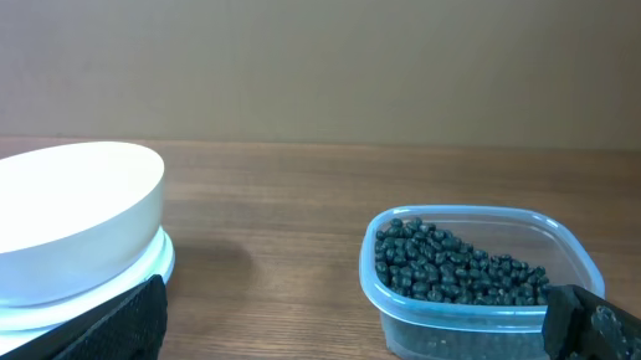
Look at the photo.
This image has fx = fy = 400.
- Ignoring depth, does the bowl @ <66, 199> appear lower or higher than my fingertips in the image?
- higher
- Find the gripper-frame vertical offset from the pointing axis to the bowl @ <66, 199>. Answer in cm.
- 12.2 centimeters down
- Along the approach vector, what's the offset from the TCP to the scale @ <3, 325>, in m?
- 0.129 meters
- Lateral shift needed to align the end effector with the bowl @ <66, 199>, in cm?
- 28.0 centimeters left
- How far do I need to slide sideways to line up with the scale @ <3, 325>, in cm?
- 24.9 centimeters left
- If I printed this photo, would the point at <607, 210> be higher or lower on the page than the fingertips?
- higher
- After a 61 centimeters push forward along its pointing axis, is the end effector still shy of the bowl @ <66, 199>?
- no
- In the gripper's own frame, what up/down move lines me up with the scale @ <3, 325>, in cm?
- 15.0 centimeters down
